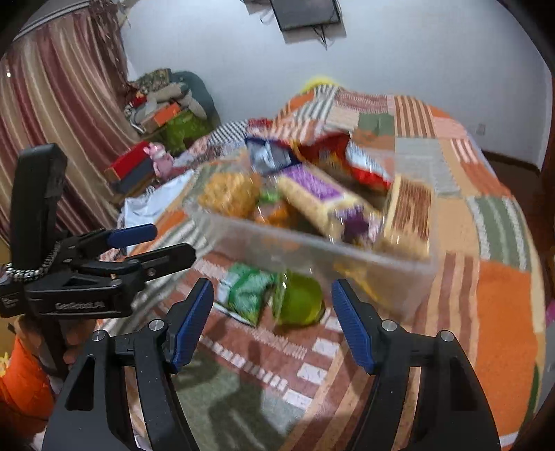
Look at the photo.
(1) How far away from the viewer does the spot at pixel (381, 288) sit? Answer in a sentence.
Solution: The depth is 142 millimetres.
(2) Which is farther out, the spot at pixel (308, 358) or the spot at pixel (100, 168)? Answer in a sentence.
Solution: That's the spot at pixel (100, 168).
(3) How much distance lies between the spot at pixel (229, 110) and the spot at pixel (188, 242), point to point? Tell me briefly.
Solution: Looks like 1625 millimetres.
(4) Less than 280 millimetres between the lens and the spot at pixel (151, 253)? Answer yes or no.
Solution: Yes.
